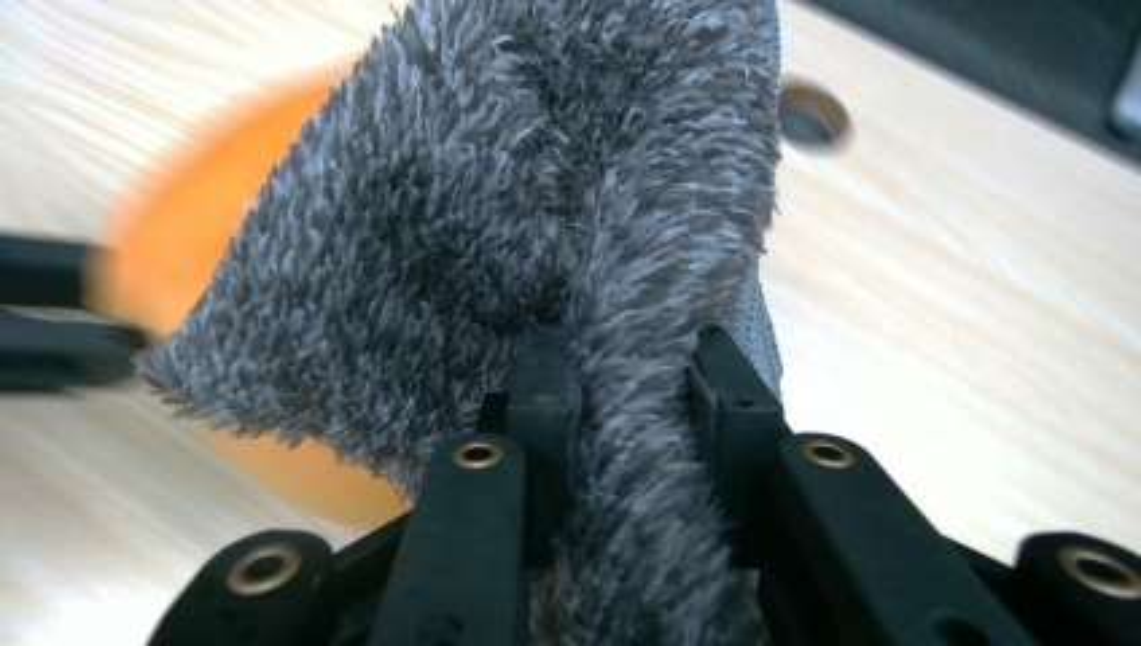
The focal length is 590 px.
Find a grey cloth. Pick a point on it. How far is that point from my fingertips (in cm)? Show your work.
Where the fingertips would meet: pixel (615, 367), depth ≈ 11.2 cm
Grey cloth: pixel (539, 213), depth ≈ 9.7 cm
Ahead = object depth − fingertip depth = 9.7 − 11.2 = -1.5 cm
Right of the fingertips ≈ -1.4 cm
Down from the fingertips ≈ -2.7 cm
Total distance = √(ahead² + right² + down²) = √((-1.5)² + (-1.4)² + (-2.7)²) = 3.4 cm
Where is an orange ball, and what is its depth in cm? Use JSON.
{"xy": [173, 230], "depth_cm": 14.7}
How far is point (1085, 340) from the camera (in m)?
0.271
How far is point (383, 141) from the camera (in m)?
0.091
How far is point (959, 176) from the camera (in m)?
0.305
